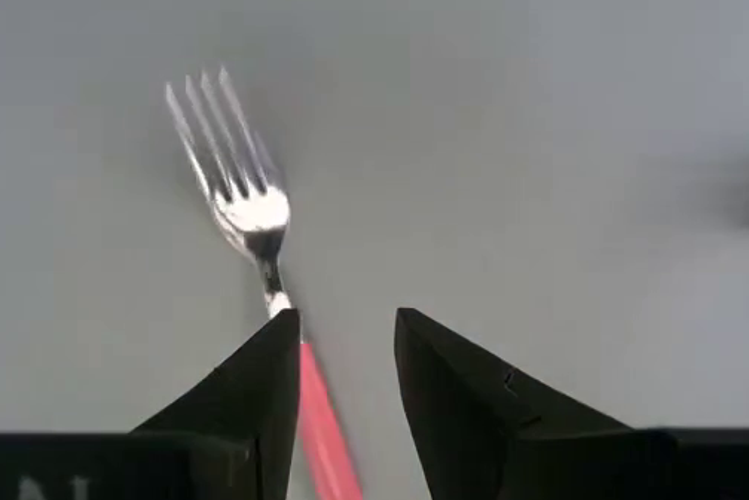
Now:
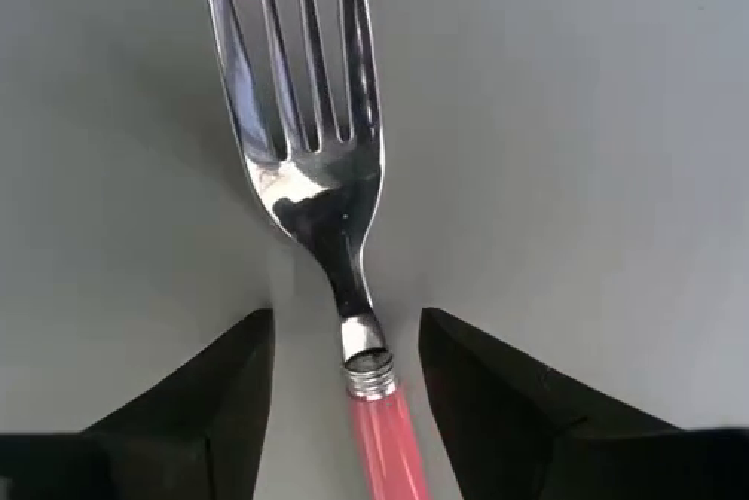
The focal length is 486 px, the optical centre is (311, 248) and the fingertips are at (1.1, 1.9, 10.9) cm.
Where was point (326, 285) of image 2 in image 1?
[260, 276]
